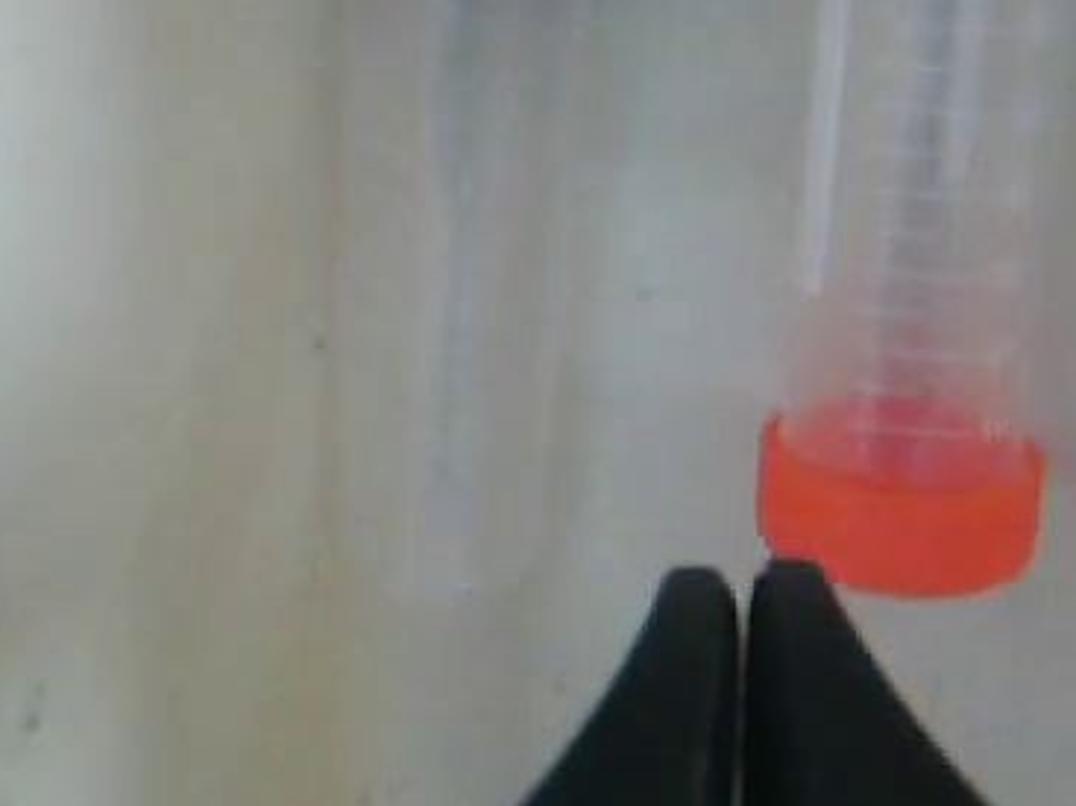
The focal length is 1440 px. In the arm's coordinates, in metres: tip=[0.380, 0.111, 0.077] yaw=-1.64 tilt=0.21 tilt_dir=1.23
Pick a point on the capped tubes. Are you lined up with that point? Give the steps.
Capped tubes: pixel (913, 233)
Where the gripper would land: (846, 387)
Gap right in the image ≈ 0.007 m
Gap up in the image ≈ 0.018 m
Image right, in the arm's axes = (cos(yaw), sin(yaw)) = (cos(-1.64), sin(-1.64)) = (-0.069, -0.998)
Image up, in the arm's axes = (-sin(yaw), cos(yaw)) = (0.998, -0.069)
Move = gap right * image right + gap up * image up = 0.007 * (-0.069, -0.998) + 0.018 * (0.998, -0.069) = (0.017, -0.008) m
Target = tip + move = (0.380, 0.111) + (0.017, -0.008) = (0.397, 0.103) m
Distance to move = sqrt(0.017^2 + (-0.008)^2) = 0.019 m
Lined up (within 0.02 m)? 0.019 < 0.02, so yes
